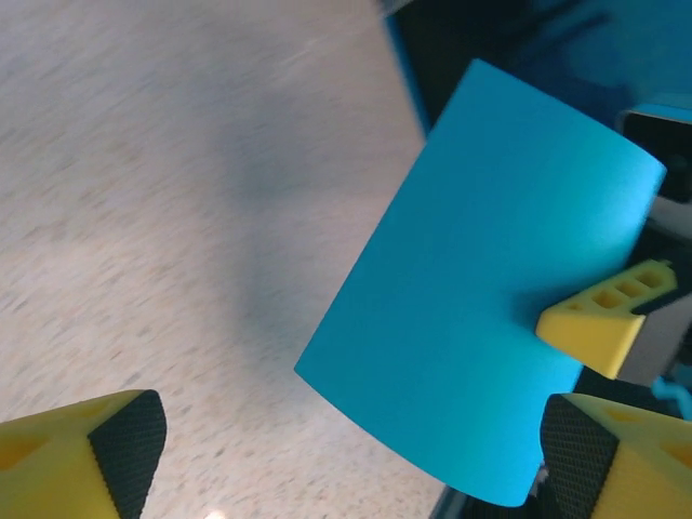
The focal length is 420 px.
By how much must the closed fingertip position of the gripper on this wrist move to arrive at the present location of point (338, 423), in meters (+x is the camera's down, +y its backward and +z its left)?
(0.107, -0.267, 0.007)

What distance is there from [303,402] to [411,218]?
7.79 inches

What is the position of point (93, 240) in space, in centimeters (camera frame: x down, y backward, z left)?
(-1.0, -23.7, 14.3)

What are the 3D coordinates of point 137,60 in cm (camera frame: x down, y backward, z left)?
(-14.0, -29.3, 14.6)

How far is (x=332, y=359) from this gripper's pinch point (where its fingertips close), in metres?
0.12

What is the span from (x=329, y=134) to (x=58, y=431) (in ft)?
1.43

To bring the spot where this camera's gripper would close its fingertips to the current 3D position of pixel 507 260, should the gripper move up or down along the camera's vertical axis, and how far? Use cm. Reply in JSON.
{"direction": "up", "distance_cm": 3.4}

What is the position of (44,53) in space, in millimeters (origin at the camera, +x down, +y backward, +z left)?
(-120, -243, 175)

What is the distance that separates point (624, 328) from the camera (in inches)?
6.89

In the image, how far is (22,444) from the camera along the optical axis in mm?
70

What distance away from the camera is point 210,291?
11.46 inches

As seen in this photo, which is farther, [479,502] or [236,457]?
[479,502]

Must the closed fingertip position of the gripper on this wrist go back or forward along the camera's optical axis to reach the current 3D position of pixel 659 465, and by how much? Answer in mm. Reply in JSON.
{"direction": "back", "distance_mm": 32}

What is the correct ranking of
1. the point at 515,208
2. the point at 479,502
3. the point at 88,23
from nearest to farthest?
the point at 515,208 → the point at 88,23 → the point at 479,502

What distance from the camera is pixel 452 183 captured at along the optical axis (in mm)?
194

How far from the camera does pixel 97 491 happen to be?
0.235 feet

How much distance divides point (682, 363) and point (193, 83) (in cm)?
36.9

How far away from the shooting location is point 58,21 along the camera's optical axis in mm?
254

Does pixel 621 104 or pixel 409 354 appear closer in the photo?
pixel 409 354

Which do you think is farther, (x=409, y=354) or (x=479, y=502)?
(x=479, y=502)

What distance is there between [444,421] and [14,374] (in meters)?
0.20

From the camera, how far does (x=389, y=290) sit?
7.94 inches

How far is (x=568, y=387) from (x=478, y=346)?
5.9 cm

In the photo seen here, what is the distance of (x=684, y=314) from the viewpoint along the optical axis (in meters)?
0.18

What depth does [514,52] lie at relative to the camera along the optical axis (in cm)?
68.5

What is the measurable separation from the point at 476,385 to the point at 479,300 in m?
0.04

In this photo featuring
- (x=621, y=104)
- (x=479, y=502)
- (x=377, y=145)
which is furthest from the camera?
(x=621, y=104)
